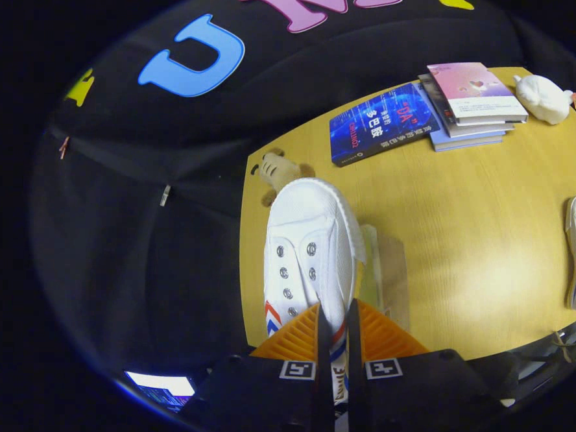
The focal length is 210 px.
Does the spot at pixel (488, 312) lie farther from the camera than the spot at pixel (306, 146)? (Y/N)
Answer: N.
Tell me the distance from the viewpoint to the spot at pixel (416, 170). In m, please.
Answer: 0.378m.
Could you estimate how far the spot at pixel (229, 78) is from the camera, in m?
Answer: 0.523m.
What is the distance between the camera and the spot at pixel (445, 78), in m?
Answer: 0.274m.
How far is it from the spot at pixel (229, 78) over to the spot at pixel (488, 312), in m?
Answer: 0.931m.
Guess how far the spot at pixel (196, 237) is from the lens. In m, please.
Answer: 0.975m.
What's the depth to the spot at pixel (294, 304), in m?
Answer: 0.145m.
